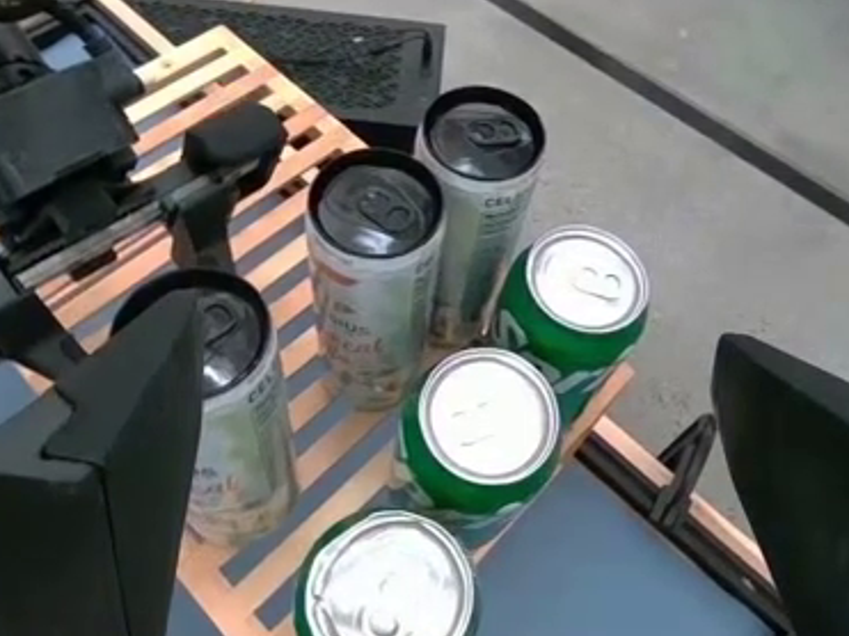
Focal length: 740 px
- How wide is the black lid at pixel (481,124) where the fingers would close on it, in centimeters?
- 5.2 centimeters.
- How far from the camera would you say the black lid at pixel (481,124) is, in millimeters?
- 329 millimeters.
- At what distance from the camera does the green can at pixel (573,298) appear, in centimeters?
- 32.3 centimeters.
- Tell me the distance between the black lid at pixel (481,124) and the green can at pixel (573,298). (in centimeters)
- 8.6 centimeters.
